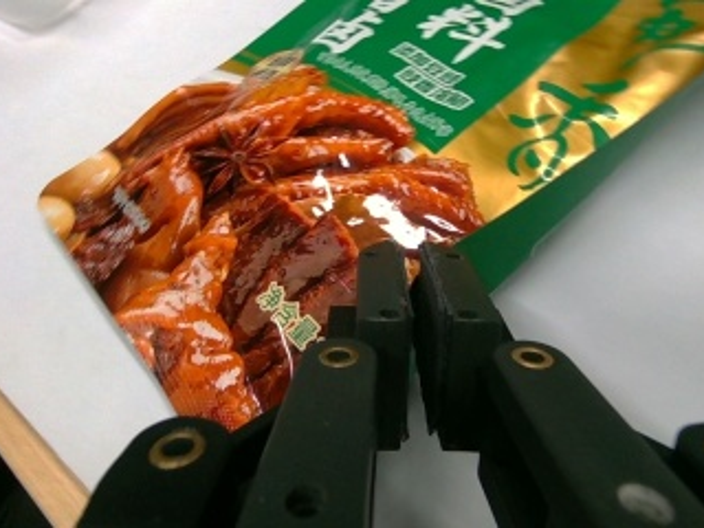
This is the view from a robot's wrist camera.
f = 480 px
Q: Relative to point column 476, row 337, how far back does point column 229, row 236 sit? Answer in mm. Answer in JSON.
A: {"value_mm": 68}
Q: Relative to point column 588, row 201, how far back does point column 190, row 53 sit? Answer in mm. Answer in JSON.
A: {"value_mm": 68}
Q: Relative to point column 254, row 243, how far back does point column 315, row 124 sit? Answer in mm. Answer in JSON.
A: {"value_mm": 20}
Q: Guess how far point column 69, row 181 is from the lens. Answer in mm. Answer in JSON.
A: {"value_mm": 173}
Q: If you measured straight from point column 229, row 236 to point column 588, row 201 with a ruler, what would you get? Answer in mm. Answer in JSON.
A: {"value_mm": 105}
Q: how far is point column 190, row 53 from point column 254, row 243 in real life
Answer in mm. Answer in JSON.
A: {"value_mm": 116}
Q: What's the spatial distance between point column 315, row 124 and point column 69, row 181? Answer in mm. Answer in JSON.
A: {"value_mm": 93}
